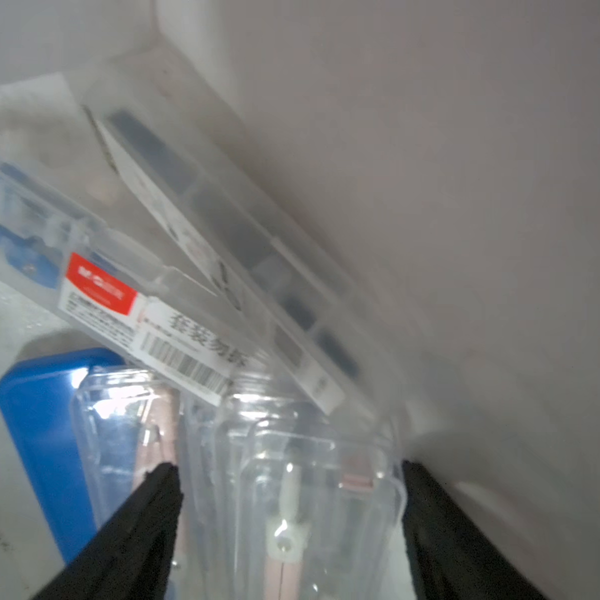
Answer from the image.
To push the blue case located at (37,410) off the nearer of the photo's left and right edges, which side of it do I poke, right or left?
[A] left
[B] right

[B]

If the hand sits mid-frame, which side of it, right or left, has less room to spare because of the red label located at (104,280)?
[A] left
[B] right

[A]

